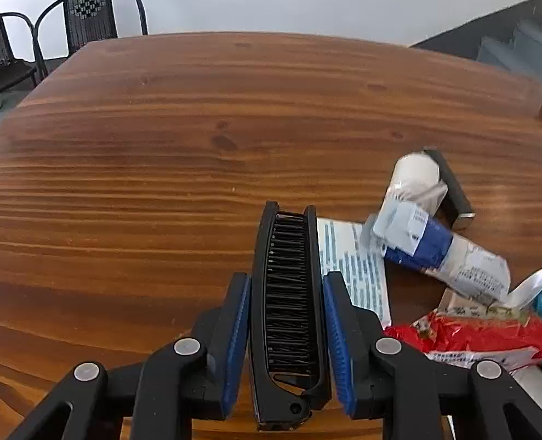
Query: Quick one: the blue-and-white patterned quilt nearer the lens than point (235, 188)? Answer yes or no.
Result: I can't find the blue-and-white patterned quilt in this picture.
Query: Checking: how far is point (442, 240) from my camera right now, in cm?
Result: 18.6 centimeters
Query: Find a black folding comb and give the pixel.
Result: (286, 318)
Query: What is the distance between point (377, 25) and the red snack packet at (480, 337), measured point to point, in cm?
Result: 175.2 centimeters
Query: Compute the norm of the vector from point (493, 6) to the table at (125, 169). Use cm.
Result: 200.4 centimeters
